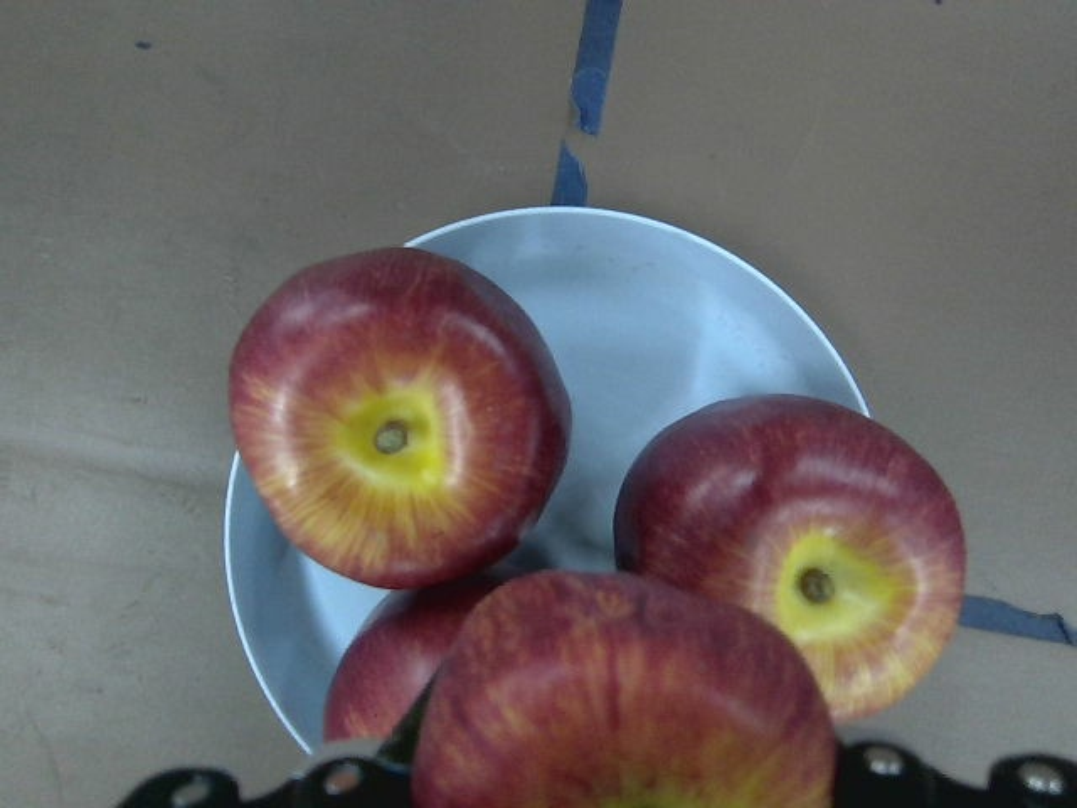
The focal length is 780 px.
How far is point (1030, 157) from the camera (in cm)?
22.3
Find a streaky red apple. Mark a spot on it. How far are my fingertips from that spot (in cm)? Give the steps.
Where the fingertips would meet: at (600, 688), depth ≈ 16.0 cm
Streaky red apple: at (783, 505), depth ≈ 16.2 cm
Forward = object depth - fingertip depth = 16.2 - 16.0 = 0.2 cm
Right of the fingertips ≈ 3.8 cm
Down from the fingertips ≈ -3.7 cm
Distance = √(forward² + right² + down²) = √(0.2² + 3.8² + (-3.7)²) = 5.3 cm
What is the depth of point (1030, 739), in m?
0.238
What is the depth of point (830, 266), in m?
0.225
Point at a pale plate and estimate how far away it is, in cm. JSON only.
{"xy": [660, 324], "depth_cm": 22.4}
